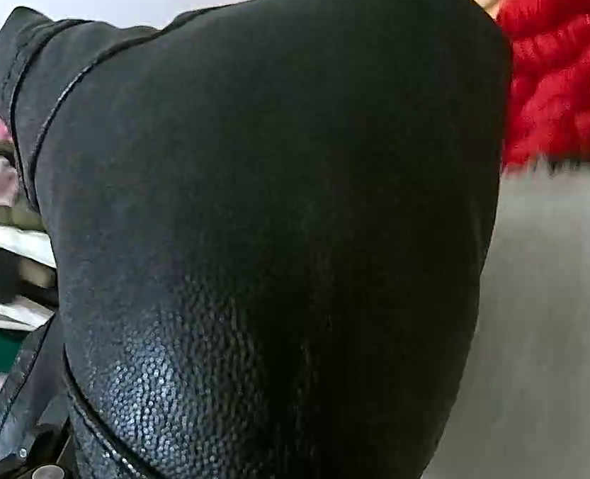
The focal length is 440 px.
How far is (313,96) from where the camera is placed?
0.079 m

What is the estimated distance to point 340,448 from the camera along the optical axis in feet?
0.220

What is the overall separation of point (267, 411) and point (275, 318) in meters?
0.015

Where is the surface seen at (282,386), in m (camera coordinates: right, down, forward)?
(-0.002, 0.023, 0.067)

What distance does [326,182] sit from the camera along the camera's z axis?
7.4 centimetres

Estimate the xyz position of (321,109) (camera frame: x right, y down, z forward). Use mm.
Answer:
(5, -24, 78)

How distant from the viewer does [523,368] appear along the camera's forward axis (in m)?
0.358

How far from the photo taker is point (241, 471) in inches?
2.55

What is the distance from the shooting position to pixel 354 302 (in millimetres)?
71

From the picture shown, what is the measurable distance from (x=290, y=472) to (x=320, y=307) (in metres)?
0.028

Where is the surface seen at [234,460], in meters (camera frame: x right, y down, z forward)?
(-0.009, 0.036, 0.065)

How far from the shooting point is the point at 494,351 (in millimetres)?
381

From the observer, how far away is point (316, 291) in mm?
70

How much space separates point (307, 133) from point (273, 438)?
52mm

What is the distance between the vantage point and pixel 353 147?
0.076m
